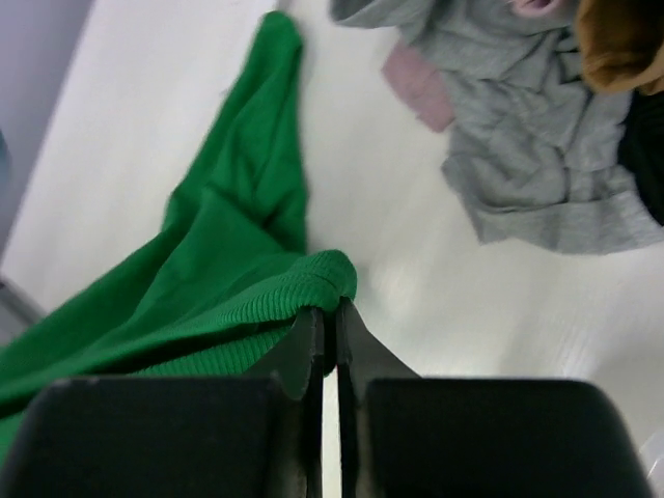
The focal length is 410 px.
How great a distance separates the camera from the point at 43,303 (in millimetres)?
523

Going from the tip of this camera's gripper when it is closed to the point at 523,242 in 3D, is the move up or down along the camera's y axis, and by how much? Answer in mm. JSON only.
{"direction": "up", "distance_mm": 28}

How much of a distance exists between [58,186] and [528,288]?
0.576 meters

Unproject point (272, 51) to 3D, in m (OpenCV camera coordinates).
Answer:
(-0.061, -0.194, 0.386)

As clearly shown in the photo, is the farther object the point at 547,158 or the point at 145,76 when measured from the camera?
the point at 145,76

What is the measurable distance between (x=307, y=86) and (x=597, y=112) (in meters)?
0.245

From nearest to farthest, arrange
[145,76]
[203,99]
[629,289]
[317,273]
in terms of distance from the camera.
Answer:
[317,273], [629,289], [203,99], [145,76]

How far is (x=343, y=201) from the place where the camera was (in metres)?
0.357

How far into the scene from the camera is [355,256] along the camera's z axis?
0.347m

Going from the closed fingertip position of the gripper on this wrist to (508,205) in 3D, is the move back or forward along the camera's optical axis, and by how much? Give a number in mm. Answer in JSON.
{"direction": "forward", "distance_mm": 136}

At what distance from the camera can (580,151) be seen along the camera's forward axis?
0.255m

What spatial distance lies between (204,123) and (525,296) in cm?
35.7

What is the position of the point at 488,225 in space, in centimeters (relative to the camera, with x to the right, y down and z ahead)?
(11.2, -2.1, 29.9)

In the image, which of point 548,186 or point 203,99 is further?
point 203,99

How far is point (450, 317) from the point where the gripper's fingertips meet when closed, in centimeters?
18.6

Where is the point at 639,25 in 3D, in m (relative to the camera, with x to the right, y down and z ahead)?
(0.121, -0.091, 0.161)

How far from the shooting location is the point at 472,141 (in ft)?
0.991

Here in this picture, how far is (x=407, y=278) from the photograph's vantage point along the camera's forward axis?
32.7 cm

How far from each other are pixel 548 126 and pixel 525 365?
16.5 cm

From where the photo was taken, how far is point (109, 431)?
3.2cm

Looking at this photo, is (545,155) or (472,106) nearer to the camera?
(545,155)

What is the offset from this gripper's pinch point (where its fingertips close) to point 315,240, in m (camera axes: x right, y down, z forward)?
(-0.016, -0.031, 0.215)

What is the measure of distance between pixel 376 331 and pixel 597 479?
0.308 meters

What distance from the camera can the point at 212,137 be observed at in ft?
1.312

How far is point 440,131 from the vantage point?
1.076 feet

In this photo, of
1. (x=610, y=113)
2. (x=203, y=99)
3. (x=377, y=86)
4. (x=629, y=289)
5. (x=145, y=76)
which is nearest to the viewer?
(x=610, y=113)

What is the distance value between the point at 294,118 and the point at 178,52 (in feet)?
0.640
